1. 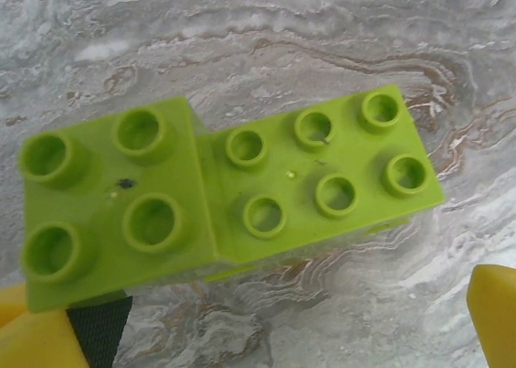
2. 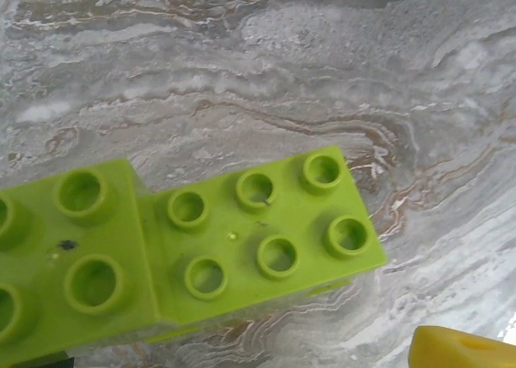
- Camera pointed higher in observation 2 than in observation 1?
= yes
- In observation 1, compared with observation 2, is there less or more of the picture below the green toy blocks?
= more
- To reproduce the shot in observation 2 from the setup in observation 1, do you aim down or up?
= up
